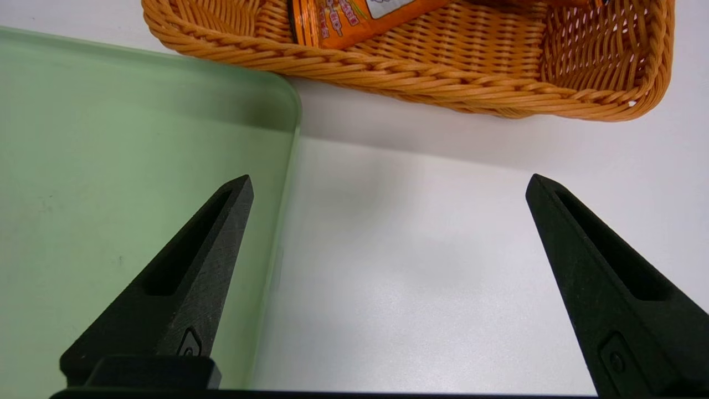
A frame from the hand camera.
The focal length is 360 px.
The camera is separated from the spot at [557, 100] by 19.1 centimeters.
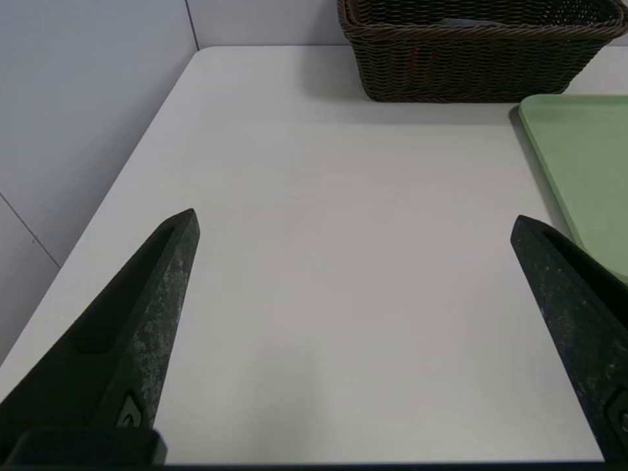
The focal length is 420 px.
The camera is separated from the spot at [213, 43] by 64.5 centimeters.
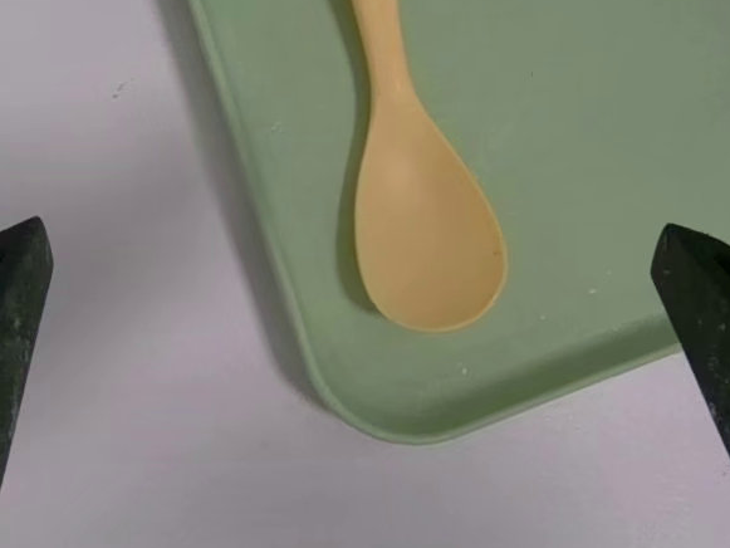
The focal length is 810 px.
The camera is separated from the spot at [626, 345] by 24.8 centimeters.
